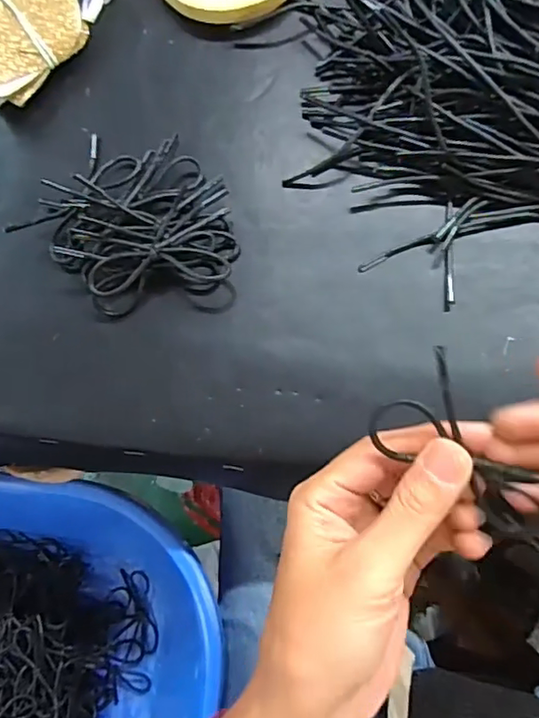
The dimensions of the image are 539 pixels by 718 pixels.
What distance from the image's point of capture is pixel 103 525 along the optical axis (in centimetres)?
52.5

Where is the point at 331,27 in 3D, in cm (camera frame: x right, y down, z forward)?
(3.6, -18.9, 31.6)

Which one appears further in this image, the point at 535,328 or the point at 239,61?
the point at 239,61

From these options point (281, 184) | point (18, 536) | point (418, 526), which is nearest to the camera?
point (418, 526)

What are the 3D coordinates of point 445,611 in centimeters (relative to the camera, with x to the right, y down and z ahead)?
(28.5, 40.8, 89.3)

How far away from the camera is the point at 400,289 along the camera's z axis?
0.288 metres

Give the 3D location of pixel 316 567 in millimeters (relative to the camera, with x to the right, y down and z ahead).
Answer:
(17, 76, 202)

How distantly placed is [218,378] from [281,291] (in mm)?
57

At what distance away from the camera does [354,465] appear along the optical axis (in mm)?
222

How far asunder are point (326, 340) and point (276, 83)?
0.505 ft

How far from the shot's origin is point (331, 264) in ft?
0.963

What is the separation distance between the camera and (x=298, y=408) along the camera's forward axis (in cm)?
28.1

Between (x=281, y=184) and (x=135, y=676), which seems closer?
(x=281, y=184)

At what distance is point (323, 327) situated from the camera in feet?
0.938

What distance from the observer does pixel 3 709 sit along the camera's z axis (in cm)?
45.5

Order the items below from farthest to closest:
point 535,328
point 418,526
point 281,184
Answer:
point 281,184, point 535,328, point 418,526

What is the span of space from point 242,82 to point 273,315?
0.459 ft

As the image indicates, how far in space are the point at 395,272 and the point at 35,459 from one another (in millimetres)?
230

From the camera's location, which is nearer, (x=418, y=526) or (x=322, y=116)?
(x=418, y=526)

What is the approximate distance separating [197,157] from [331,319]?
0.389 ft

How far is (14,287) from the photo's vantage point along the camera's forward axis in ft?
1.026

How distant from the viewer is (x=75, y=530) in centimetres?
52.6

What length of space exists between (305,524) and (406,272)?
145 millimetres
